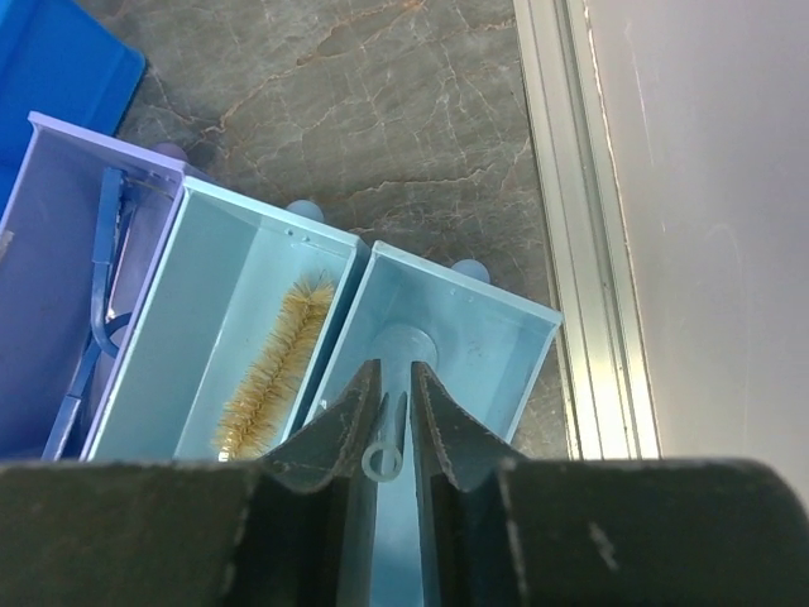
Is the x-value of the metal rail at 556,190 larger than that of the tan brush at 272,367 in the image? yes
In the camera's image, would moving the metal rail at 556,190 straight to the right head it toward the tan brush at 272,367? no
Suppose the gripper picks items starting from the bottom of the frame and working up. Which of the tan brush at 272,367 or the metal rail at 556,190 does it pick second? the metal rail
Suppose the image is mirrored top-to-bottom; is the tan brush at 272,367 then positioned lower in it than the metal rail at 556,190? no
